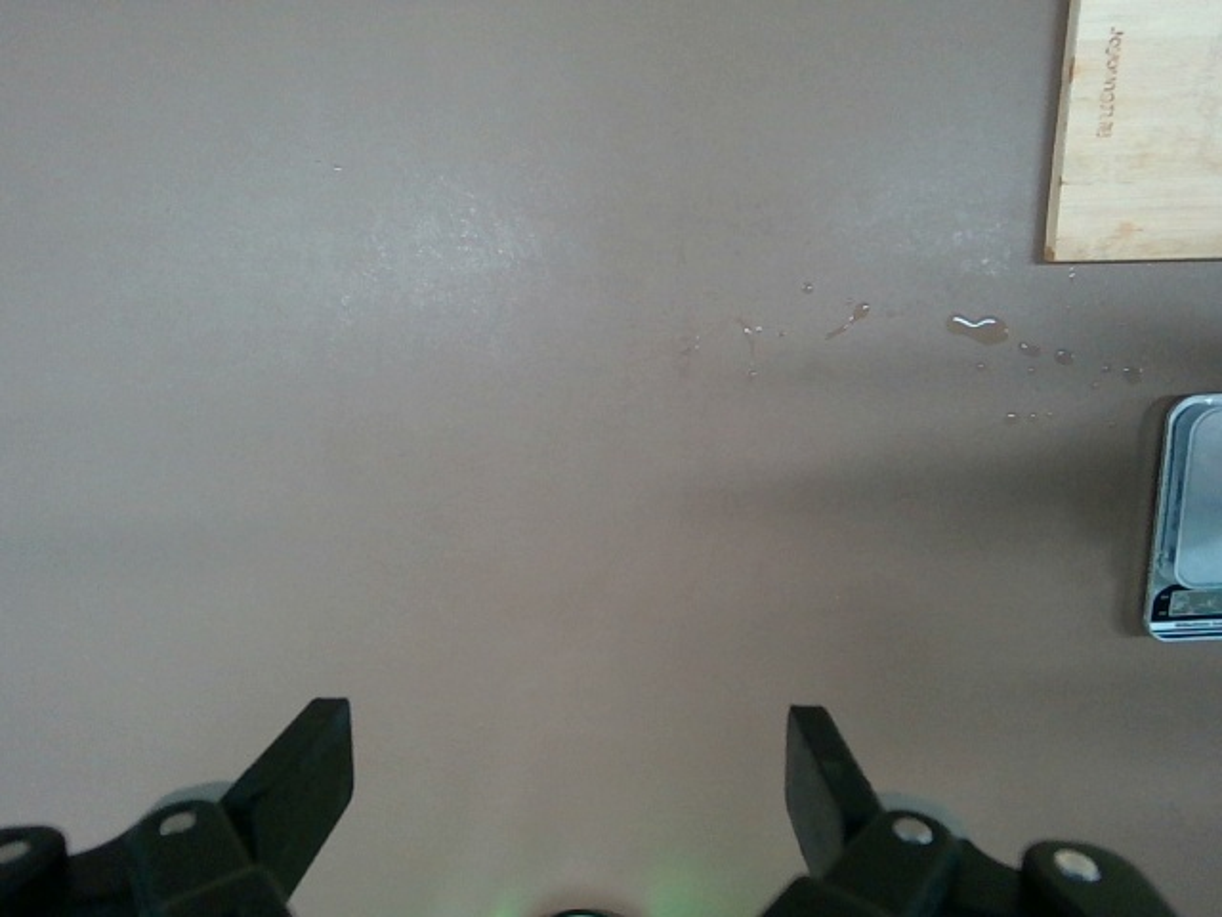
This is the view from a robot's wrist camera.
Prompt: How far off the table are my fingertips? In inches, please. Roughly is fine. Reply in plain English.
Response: I'd estimate 17 inches.

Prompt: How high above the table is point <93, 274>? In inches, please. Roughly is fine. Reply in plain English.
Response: Its height is 0 inches.

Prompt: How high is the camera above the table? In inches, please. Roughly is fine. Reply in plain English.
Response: The camera is at 23 inches.

